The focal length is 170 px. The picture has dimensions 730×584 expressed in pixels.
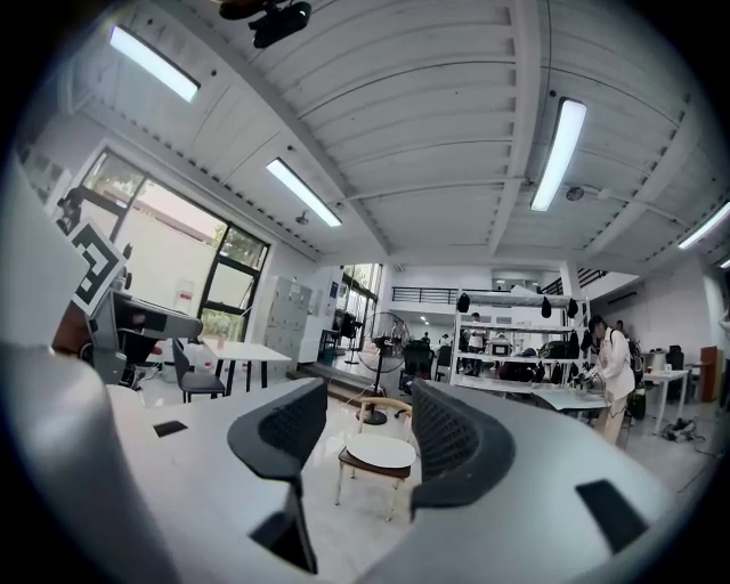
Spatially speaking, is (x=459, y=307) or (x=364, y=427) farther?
(x=459, y=307)

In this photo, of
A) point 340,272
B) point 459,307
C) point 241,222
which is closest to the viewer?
point 459,307

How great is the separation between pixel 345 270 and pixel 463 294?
3.927 metres

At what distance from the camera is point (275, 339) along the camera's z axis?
117.09 inches

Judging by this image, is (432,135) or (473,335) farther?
(473,335)

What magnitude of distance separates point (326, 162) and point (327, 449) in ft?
9.951

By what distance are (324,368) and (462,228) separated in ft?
12.874

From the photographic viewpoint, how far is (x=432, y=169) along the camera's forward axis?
5.510 feet

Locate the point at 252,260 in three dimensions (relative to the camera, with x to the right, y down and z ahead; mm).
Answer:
(-2515, -649, 3255)

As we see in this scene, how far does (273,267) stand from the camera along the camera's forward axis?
338.4cm

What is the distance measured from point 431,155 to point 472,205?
98.3cm

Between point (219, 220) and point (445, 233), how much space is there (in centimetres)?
417.4

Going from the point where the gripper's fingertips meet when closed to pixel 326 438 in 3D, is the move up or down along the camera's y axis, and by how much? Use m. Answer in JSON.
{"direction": "down", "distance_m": 1.496}

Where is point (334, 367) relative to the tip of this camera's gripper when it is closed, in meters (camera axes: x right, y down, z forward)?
(-0.802, 1.698, 3.594)

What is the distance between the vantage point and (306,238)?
3.808 metres

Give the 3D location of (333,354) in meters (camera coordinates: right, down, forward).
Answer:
(-1.003, 1.731, 4.516)

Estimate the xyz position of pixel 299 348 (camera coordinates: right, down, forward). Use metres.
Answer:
(-1.538, 1.249, 3.496)

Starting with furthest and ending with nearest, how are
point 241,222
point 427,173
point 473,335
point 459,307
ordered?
point 473,335
point 241,222
point 459,307
point 427,173

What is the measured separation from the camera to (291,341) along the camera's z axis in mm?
3309

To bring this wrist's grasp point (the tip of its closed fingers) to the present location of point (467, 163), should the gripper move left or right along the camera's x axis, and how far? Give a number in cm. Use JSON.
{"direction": "right", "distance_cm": 106.3}

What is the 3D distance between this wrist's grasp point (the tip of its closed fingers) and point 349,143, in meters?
2.166

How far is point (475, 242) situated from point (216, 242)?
4815 mm

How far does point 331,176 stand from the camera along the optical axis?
180.8 cm

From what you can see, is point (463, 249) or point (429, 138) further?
point (463, 249)

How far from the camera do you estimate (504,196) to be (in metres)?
1.664

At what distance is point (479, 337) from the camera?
4202mm

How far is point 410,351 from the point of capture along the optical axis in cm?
285.1
